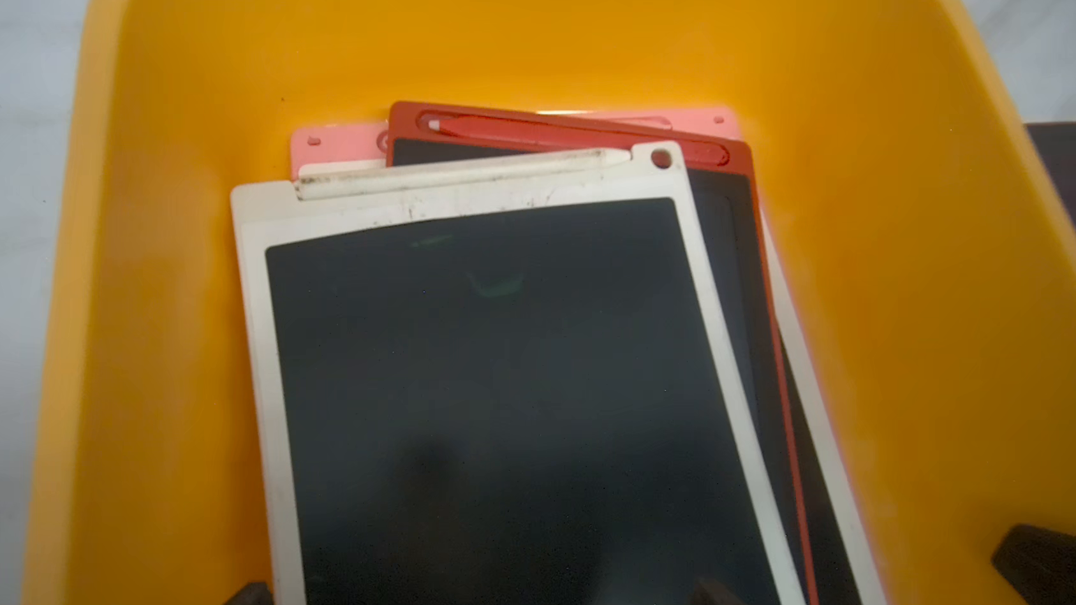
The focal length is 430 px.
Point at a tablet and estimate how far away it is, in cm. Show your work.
Pixel: (513, 463)
Endpoints: (266, 489), (757, 438)
Size in the image = √((757 - 266)² + (489 - 438)²) = 494 px
Physical size ≈ 14.7 cm
Depth = focal length · physical size / size in the image = 430 · 14.7 / 494 = 12.8 cm
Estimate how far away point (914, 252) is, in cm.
13.8
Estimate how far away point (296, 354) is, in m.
0.122
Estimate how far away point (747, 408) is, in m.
0.138
